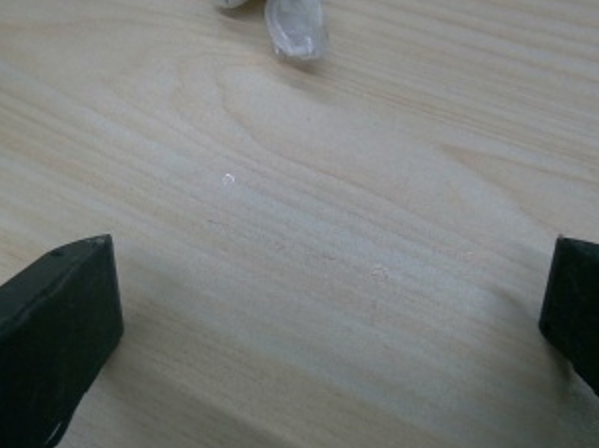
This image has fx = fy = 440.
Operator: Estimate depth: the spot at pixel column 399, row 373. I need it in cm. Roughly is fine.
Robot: 9 cm
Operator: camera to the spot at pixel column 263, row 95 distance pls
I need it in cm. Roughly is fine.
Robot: 13 cm
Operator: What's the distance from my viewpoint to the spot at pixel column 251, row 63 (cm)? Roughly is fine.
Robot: 13 cm
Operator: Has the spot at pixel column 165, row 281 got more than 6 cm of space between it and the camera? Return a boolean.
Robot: true
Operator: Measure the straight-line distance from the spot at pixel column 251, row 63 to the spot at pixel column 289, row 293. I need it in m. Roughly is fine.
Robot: 0.07 m
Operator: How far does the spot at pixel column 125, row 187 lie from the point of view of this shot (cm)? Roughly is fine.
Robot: 11 cm
